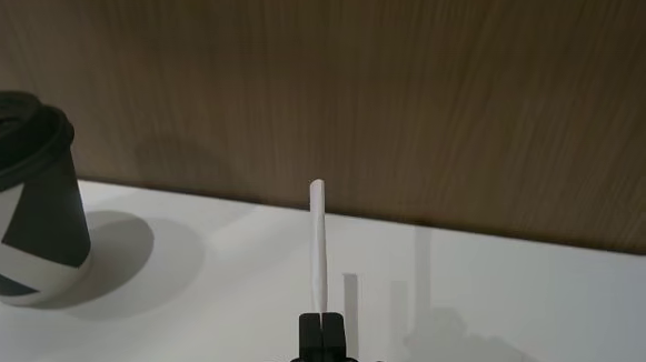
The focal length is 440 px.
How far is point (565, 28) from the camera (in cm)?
22.0
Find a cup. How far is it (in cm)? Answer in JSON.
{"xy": [9, 217], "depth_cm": 21.5}
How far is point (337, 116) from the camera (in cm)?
28.1
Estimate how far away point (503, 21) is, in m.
0.22
